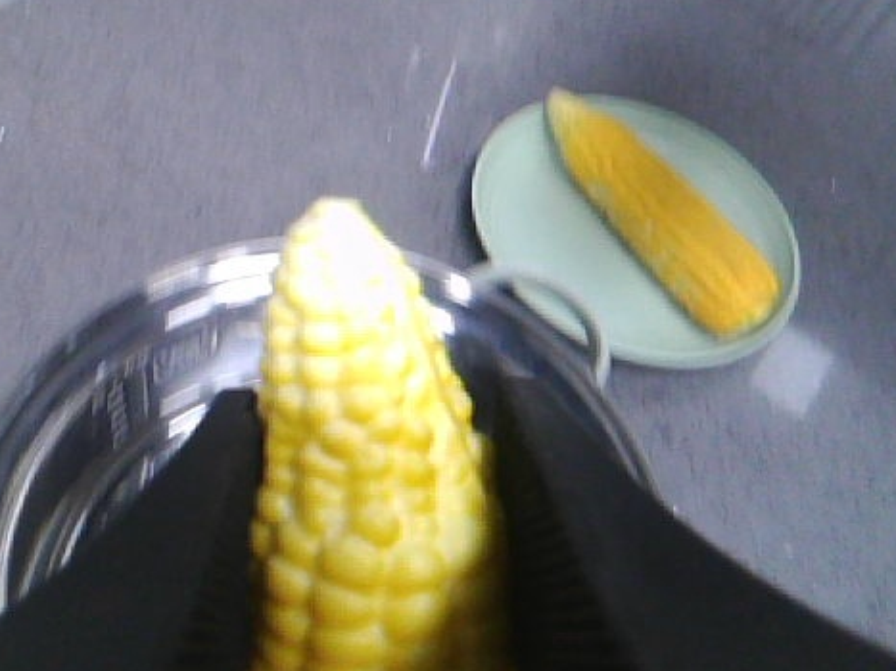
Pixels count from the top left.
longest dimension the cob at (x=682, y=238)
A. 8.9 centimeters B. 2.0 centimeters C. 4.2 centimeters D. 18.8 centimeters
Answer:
D
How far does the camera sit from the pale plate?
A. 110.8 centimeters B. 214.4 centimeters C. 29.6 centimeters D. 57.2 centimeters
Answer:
D
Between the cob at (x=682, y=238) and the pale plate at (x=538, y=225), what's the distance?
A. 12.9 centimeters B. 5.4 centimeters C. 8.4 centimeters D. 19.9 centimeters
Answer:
C
